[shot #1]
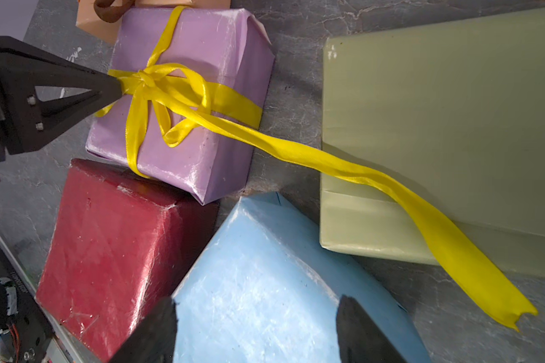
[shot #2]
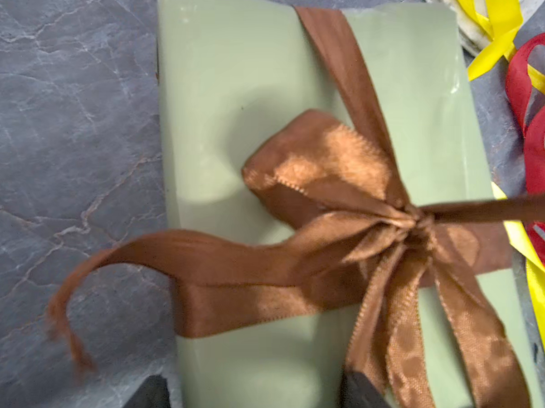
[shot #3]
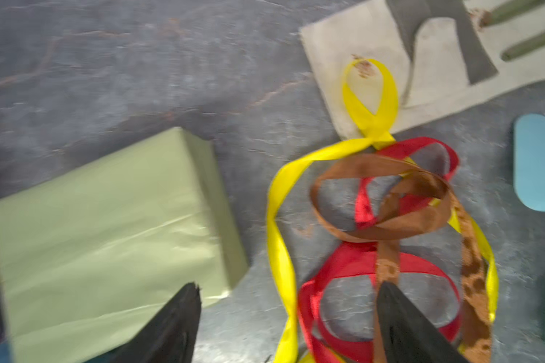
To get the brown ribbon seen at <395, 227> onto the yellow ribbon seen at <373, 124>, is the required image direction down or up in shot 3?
up
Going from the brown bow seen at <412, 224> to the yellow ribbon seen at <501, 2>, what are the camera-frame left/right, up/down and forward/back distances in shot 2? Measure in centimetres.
15 centimetres to the right, 16 centimetres up, 14 centimetres forward
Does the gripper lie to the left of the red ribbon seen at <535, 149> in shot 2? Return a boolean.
true
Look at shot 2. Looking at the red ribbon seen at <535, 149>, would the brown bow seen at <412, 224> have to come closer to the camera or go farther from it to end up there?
farther
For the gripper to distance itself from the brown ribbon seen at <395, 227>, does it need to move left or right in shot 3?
left
